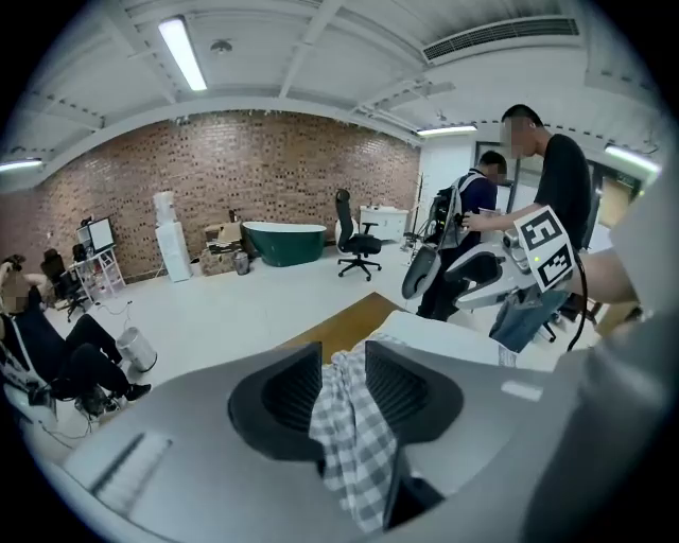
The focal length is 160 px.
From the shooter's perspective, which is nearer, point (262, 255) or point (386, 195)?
point (262, 255)

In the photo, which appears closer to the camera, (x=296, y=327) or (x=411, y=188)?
(x=296, y=327)

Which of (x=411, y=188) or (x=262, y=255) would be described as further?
(x=411, y=188)

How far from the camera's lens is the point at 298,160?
2.451 m

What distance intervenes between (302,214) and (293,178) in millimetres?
662

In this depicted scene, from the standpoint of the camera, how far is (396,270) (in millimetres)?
2458

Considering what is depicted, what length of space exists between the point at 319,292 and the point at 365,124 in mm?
3418

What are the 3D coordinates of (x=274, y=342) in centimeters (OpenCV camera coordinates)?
(-56.1, 65.0, 120.6)

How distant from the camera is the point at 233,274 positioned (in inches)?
83.19

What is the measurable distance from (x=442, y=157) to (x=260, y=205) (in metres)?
4.344

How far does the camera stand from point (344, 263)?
260.3cm

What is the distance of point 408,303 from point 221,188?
309.7 centimetres

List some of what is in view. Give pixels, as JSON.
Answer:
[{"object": "checked pillowcase", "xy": [354, 445]}]

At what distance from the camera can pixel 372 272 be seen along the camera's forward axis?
2.402m

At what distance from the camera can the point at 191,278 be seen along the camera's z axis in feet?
6.229

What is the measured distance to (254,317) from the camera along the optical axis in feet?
4.701

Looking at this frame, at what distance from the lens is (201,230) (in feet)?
6.702

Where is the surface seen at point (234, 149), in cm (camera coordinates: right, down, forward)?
(-163.1, -175.9, 187.8)
